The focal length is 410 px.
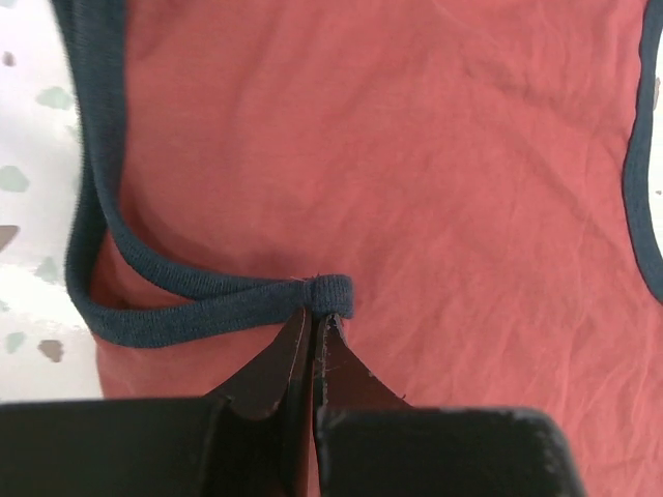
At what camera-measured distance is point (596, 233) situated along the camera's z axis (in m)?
0.24

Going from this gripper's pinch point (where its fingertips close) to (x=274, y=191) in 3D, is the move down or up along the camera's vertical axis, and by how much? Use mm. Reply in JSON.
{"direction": "up", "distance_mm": 53}

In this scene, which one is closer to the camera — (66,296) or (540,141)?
(66,296)

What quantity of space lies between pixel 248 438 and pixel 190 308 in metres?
0.14

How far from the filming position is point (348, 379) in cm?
8.4

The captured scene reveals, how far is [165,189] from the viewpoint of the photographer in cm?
17.8

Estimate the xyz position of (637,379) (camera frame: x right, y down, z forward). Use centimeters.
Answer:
(19.4, 8.3, 25.8)

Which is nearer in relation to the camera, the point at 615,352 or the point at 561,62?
the point at 561,62

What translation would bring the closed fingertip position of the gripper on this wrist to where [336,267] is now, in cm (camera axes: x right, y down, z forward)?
(0.7, -1.7, 5.3)

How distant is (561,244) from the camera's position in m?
0.23

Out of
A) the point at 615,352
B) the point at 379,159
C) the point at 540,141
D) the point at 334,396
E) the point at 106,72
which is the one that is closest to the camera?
the point at 334,396

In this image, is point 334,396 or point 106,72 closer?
point 334,396

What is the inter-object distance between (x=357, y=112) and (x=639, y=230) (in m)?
0.19

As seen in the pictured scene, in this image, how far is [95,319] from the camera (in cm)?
16.7

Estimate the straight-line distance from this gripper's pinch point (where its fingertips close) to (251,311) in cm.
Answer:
4.0

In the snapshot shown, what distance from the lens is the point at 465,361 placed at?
0.23 meters

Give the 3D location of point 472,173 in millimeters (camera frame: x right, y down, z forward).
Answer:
(71, -42, 213)

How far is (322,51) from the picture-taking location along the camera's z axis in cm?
18.8

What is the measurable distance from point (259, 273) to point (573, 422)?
8.49 inches

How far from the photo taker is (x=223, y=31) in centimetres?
17.7

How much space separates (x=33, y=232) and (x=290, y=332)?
0.427 ft

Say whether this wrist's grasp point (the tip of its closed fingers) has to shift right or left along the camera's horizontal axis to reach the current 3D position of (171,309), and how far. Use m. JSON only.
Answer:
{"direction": "left", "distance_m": 0.063}

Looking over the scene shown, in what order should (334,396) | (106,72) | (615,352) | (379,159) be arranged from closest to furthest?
(334,396)
(106,72)
(379,159)
(615,352)

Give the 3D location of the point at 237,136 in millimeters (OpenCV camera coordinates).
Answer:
(-46, -53, 183)

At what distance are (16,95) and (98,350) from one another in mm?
111

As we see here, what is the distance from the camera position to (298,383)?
8.2 centimetres

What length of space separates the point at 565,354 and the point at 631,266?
0.07 m
